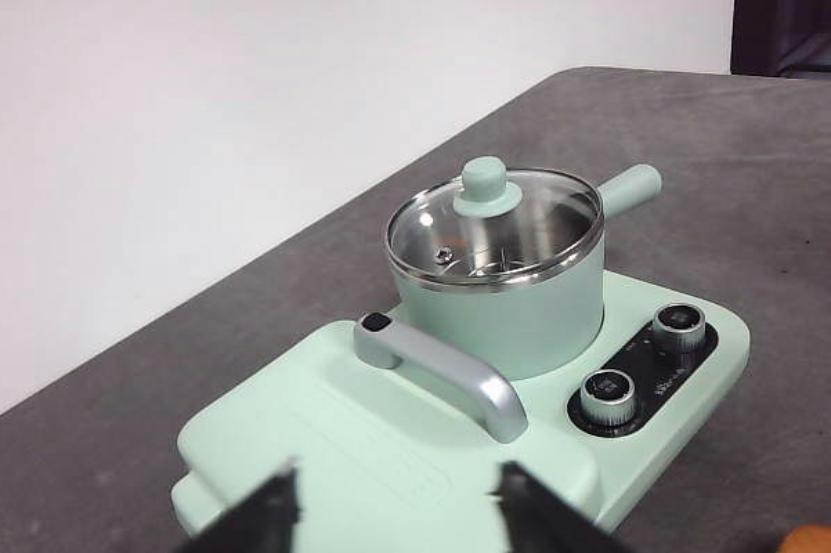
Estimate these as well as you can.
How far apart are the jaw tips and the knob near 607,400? It measures 30.1 centimetres.
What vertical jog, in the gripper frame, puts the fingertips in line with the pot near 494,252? The gripper's vertical error to the pot near 494,252, expressed in its own frame, is 3.3 centimetres down.
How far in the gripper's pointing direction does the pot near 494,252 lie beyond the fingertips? About 33.8 centimetres along the axis.
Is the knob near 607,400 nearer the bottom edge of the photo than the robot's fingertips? No.
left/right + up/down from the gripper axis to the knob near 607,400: Go 13.0 centimetres to the right and 10.7 centimetres down.
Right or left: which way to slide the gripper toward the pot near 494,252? That's right.
